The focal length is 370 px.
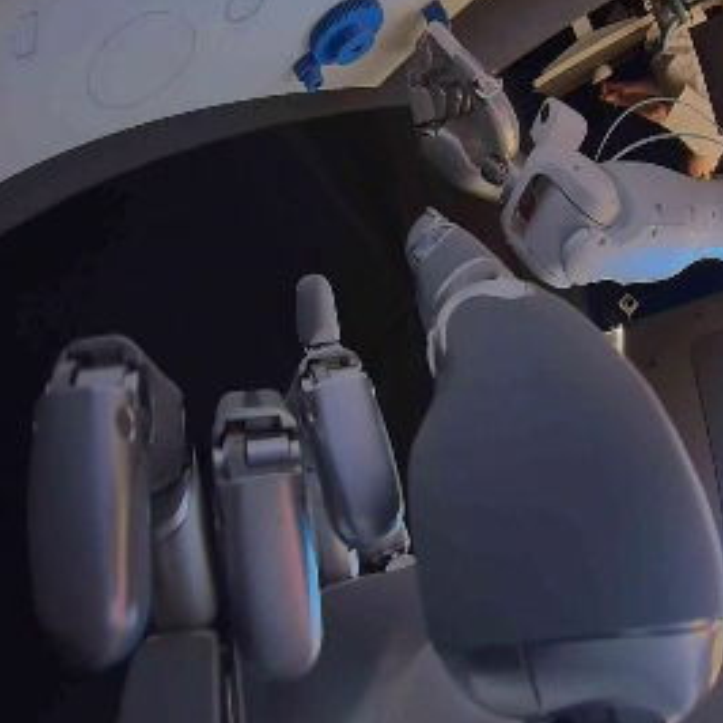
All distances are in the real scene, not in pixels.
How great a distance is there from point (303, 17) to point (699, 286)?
9.393 ft

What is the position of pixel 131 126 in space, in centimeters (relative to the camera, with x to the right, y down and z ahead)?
(-15.8, -12.3, 20.4)

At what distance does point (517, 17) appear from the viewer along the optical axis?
39.2cm

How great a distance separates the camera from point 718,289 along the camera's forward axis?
66.87 inches

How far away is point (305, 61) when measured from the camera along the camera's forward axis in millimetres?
258

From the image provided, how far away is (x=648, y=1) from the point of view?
0.92 meters

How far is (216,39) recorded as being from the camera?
7.26 inches

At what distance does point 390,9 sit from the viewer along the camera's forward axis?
0.26 metres

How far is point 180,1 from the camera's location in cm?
14.1

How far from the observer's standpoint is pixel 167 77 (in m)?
0.19

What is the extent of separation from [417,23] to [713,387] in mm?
2172

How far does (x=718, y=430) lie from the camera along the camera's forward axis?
4.072 ft

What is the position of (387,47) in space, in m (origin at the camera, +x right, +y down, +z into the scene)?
(0.018, -0.256, 0.321)

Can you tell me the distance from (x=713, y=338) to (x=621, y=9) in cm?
161.3

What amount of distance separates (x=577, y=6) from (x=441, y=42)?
39.5 cm

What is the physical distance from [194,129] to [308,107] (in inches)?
5.74

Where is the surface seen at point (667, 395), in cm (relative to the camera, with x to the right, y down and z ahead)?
(173.8, 16.8, 162.3)
